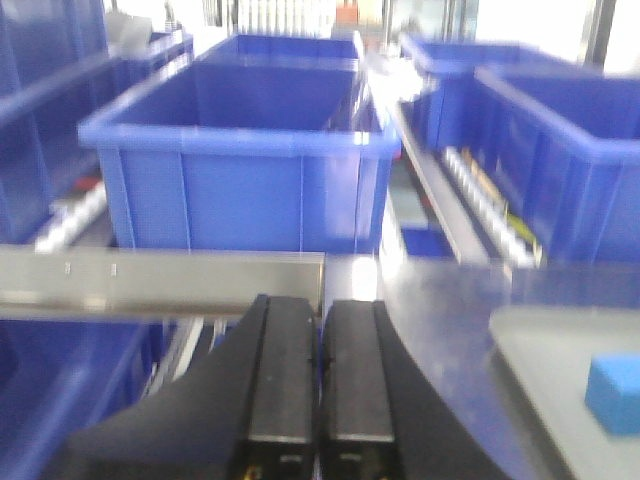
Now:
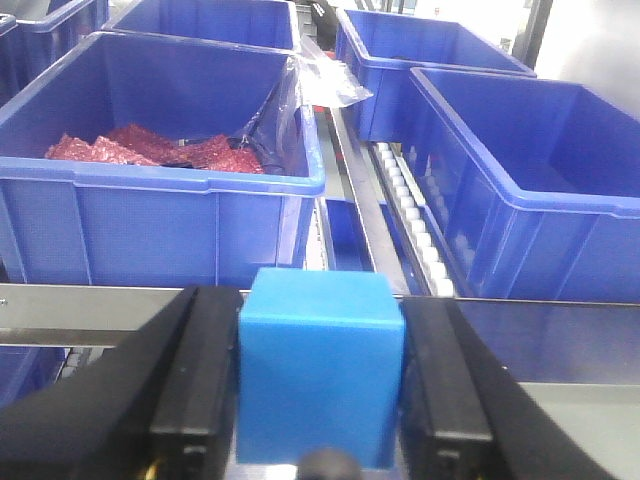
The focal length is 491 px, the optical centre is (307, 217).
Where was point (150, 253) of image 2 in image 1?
[242, 221]
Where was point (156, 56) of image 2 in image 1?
[238, 78]
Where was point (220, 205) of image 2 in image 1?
[304, 170]
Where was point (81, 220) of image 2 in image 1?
[184, 188]
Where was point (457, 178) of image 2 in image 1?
[529, 158]
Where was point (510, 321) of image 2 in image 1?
[597, 279]
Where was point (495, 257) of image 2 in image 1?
[575, 221]
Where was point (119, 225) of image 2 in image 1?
[216, 192]
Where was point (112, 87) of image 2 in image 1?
[200, 108]
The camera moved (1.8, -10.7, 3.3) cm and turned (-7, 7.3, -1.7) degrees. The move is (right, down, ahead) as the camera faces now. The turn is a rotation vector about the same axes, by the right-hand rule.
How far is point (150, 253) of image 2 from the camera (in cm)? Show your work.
In image 1: (242, 221)
Lens distortion: small
Corrected for the turn = (242, 221) rotated by (7, -7.3, 1.7) degrees = (177, 157)
Disparity in y = 157 − 253 = -96 px
Pixels from centre = 157 − 217 = -60 px
Depth = (focal length × move down − pixels from centre × move ahead) / disparity = (491 × (-10.7) − (-60) × 3.3) / (-96) = (-5253.7 − (-198)) / (-96) = -5055.7 / (-96) = 52.7 cm
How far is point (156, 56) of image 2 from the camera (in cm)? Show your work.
In image 1: (238, 78)
Lens distortion: small
Corrected for the turn = (238, 78) rotated by (7, -7.3, 1.7) degrees = (173, 3)
Disparity in y = 3 − 56 = -53 px
Pixels from centre = 3 − 217 = -214 px
Depth = (focal length × move down − pixels from centre × move ahead) / disparity = (491 × (-10.7) − (-214) × 3.3) / (-53) = (-5253.7 − (-706.2)) / (-53) = -4547.5 / (-53) = 85.8 cm
